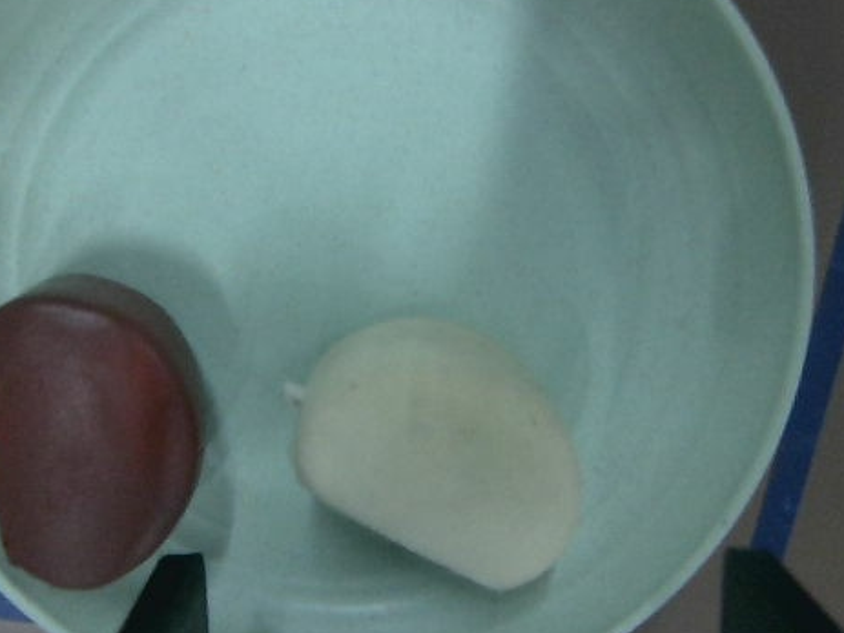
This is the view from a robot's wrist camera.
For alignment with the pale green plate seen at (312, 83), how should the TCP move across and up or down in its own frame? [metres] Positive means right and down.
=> [-0.031, -0.096]
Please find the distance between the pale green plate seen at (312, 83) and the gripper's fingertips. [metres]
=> 0.109
